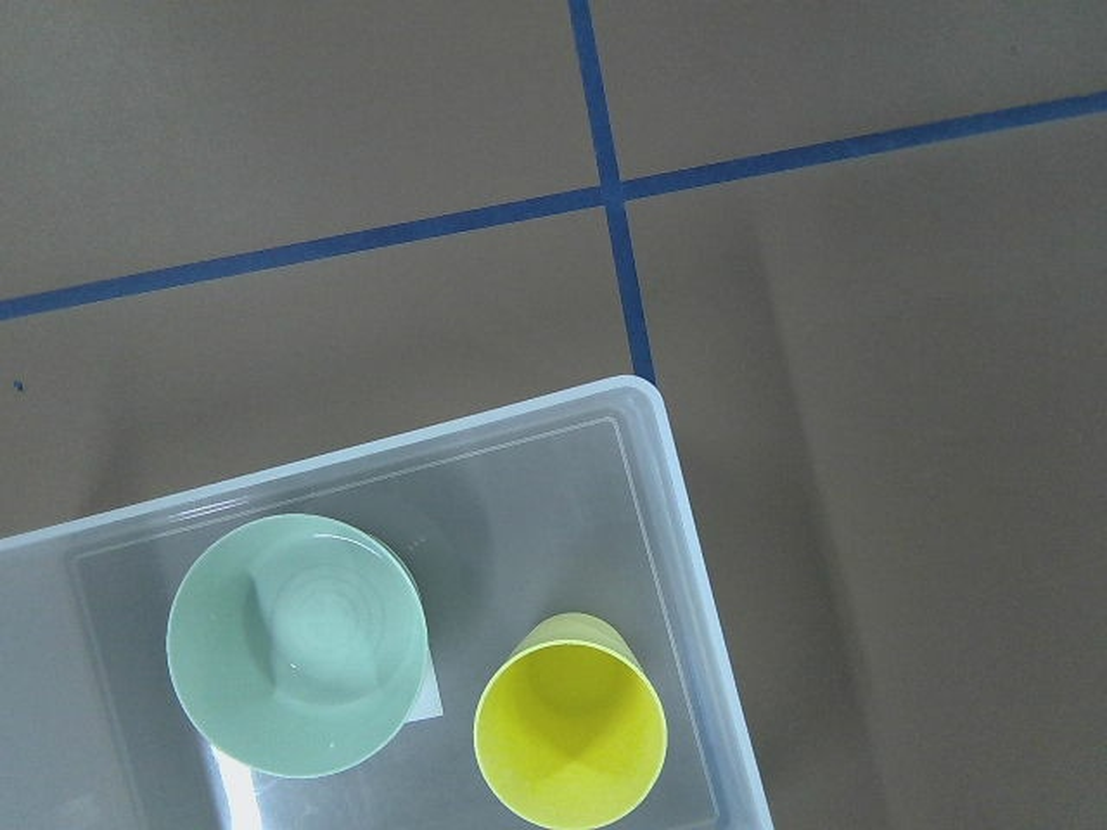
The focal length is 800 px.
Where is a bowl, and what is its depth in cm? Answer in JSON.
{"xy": [298, 644], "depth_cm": 40.3}
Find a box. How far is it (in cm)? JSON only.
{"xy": [666, 464], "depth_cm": 32.0}
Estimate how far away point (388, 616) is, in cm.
40.1
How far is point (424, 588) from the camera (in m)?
0.406
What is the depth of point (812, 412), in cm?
39.8
